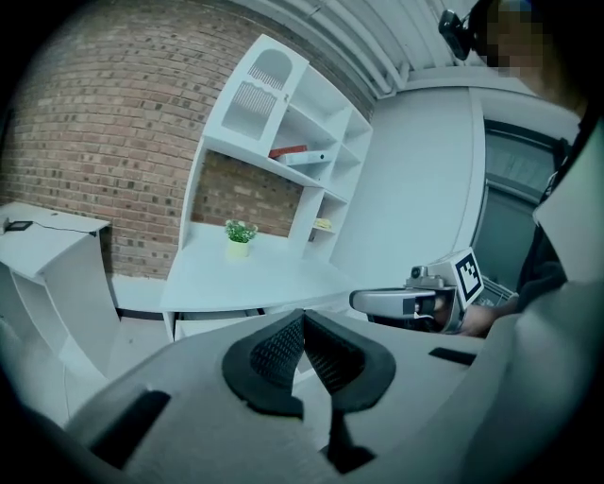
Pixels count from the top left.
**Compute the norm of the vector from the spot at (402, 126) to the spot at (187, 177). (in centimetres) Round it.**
182 cm

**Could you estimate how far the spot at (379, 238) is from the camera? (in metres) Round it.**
1.10 m

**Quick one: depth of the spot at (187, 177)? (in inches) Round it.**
26 in

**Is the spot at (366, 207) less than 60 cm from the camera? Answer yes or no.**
no

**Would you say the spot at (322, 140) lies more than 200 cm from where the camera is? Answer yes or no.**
no

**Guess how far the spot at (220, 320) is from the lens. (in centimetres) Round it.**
44 cm

